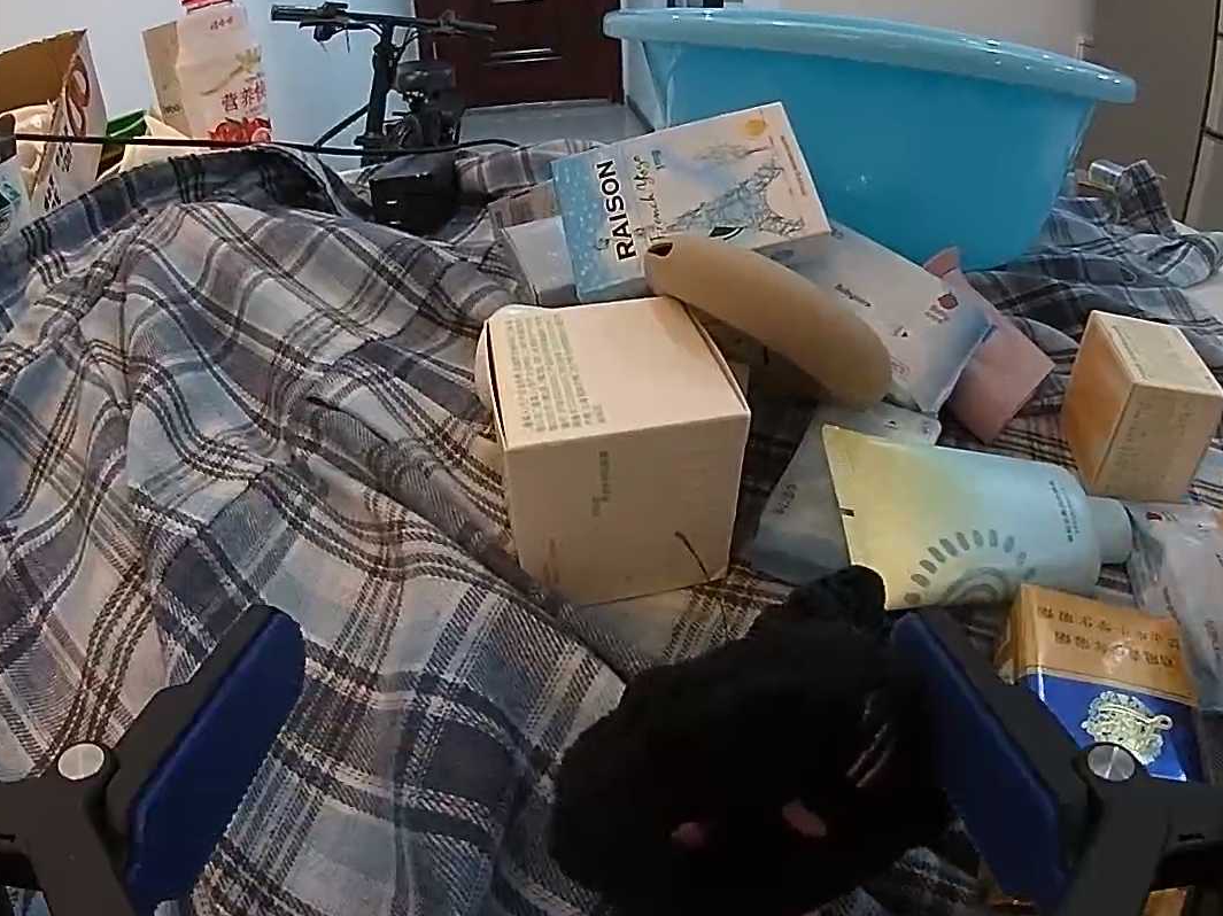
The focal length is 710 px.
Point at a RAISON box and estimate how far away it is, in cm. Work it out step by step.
Pixel: (691, 203)
Endpoints: (564, 234), (807, 165)
Span in the image = √((807 - 564)² + (234 - 165)²) = 253 px
Actual span ≈ 8.7 cm
Distance = focal length · actual span / span in the image = 710 · 8.7 / 253 = 24.4 cm
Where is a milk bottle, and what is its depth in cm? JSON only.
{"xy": [218, 67], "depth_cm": 39.1}
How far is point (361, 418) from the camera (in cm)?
21.3
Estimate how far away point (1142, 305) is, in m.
0.32
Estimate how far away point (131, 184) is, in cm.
29.3
